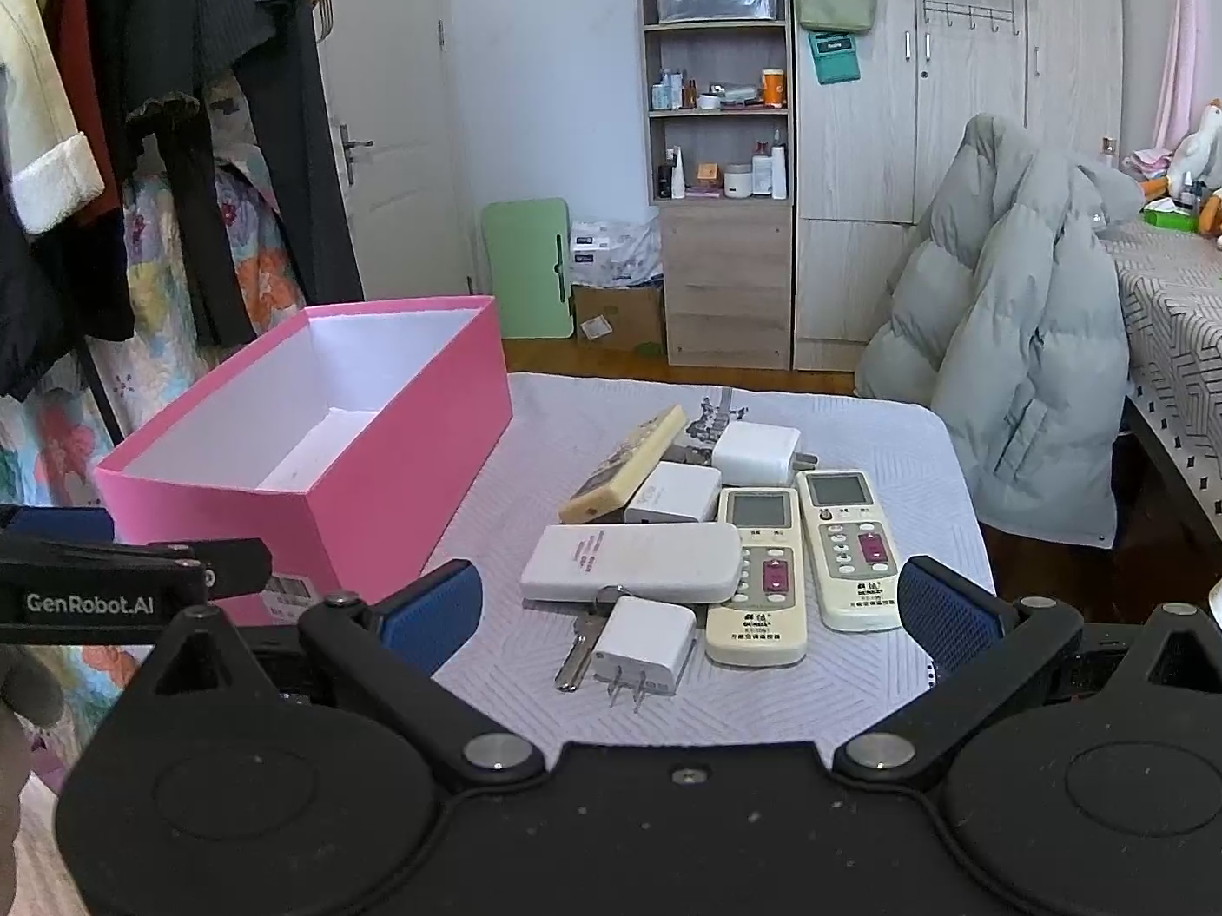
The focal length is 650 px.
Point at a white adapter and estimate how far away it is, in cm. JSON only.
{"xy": [674, 492], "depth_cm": 40.5}
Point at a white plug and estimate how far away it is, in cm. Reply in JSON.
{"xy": [644, 646], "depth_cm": 30.1}
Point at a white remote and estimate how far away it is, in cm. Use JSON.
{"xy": [633, 562], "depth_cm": 34.8}
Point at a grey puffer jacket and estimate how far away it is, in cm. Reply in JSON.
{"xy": [999, 336], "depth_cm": 81.0}
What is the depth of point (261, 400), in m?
0.460
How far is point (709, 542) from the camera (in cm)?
35.6
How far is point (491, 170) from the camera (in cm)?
240.2
